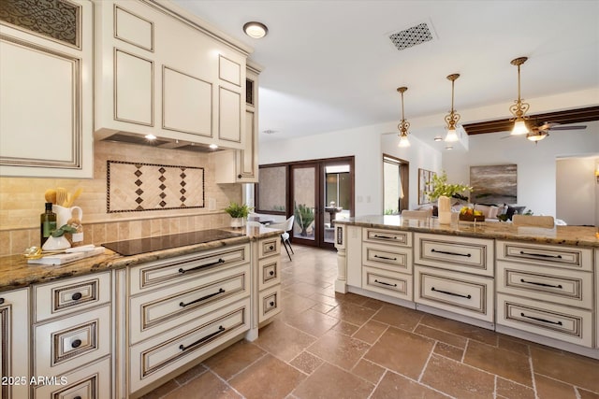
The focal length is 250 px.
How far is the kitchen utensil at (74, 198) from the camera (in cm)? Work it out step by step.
Endpoints: (80, 187), (66, 206)
True size ≈ 15.5 cm
Size in pixels = √((80 − 66)² + (206 − 187)²) = 24 px
Depth = focal length × true size ÷ size in pixels = 250 × 15.5 ÷ 24 = 161.5 cm
